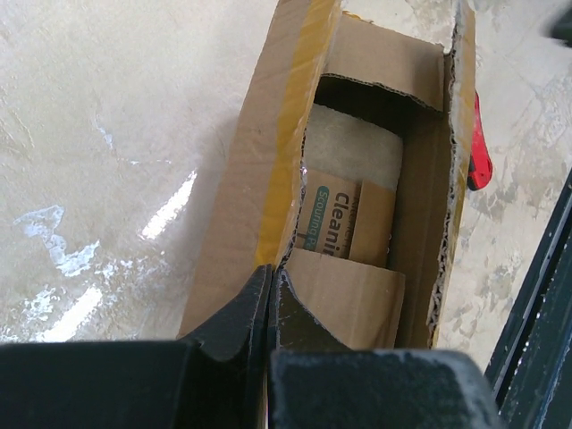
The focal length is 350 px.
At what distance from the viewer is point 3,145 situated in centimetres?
25.6

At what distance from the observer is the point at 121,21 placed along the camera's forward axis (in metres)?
0.297

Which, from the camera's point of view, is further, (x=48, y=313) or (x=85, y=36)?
(x=85, y=36)

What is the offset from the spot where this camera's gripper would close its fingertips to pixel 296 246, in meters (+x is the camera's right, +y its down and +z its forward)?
(0.011, -0.007, 0.067)

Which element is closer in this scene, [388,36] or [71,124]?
[388,36]

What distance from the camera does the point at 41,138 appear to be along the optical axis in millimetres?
266

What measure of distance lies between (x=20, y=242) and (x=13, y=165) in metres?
0.058

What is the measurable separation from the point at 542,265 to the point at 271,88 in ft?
1.559

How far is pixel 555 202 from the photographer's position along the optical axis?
0.495 metres

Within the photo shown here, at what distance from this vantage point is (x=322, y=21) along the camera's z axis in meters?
0.180

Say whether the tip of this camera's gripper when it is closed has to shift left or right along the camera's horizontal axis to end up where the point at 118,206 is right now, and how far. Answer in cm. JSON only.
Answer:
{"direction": "left", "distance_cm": 13.2}

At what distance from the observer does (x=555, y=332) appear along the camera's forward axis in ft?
1.496

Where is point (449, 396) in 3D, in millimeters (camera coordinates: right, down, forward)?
(14, 16, 31)

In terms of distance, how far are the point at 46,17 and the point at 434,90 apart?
0.302 metres

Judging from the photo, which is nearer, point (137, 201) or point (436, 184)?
point (436, 184)

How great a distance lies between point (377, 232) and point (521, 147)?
1.247 ft

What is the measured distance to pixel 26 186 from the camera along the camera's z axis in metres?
0.258

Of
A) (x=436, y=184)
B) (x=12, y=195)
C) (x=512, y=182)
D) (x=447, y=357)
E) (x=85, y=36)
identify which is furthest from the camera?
(x=512, y=182)

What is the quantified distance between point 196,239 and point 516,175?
0.429 meters

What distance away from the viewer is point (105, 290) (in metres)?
0.271

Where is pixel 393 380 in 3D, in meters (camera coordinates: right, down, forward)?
(0.009, 0.015, 0.032)

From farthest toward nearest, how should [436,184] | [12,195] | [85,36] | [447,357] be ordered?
[85,36] → [12,195] → [436,184] → [447,357]

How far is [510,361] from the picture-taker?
42.7 centimetres

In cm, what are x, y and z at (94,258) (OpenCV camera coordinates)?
(-15.4, 3.2, 27.0)

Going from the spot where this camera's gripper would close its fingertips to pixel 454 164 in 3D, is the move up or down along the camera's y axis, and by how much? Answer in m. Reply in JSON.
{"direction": "up", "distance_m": 0.052}

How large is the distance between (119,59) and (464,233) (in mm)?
408

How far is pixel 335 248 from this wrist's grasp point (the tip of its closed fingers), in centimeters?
8.1
